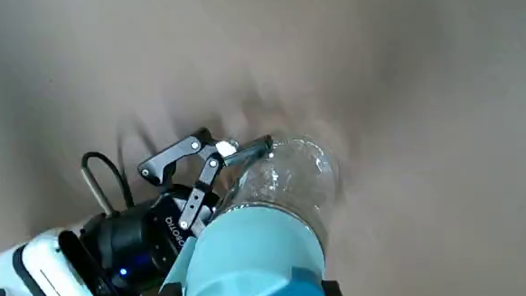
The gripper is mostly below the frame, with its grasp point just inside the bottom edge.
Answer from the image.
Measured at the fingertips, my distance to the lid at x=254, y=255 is 25 mm.
